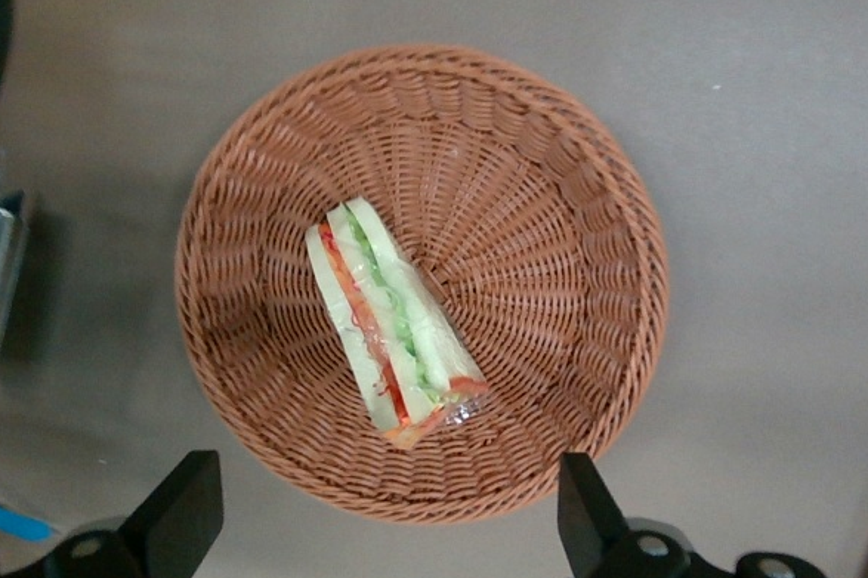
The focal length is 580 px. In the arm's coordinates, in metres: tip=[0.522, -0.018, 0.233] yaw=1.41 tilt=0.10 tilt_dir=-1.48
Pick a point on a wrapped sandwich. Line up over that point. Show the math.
Wrapped sandwich: pixel (388, 327)
Spot straight below the gripper: (439, 323)
Offset right in the picture ≈ -0.026 m
Offset up in the picture ≈ 0.000 m
Picture right, in the arm's axes = (cos(yaw), sin(yaw)) = (cos(1.41), sin(1.41)) = (0.160, 0.987)
Picture up, in the arm's axes = (-sin(yaw), cos(yaw)) = (-0.987, 0.160)
Move = offset right × picture right + offset up × picture up = -0.026 × (0.160, 0.987) + 0.000 × (-0.987, 0.160) = (-0.004, -0.026) m
Goal = tip + move = (0.522, -0.018) + (-0.004, -0.026) = (0.518, -0.044) m
Distance to move = √((-0.004)² + (-0.026)²) = 0.026 m
Already lined up (within 0.02 m)? 0.026 ≥ 0.02, so no
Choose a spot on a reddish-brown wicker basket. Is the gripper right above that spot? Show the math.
Reddish-brown wicker basket: pixel (581, 195)
Spot straight below the gripper: (439, 323)
Offset right in the picture ≈ 0.081 m
Offset up in the picture ≈ 0.064 m
Picture right, in the arm's axes = (cos(yaw), sin(yaw)) = (cos(1.41), sin(1.41)) = (0.160, 0.987)
Picture up, in the arm's axes = (-sin(yaw), cos(yaw)) = (-0.987, 0.160)
Move = offset right × picture right + offset up × picture up = 0.081 × (0.160, 0.987) + 0.064 × (-0.987, 0.160) = (-0.050, 0.090) m
Goal = tip + move = (0.522, -0.018) + (-0.050, 0.090) = (0.472, 0.072) m
Distance to move = √((-0.050)² + 0.090²) = 0.103 m
Lined up (within 0.02 m)? 0.103 ≥ 0.02, so no
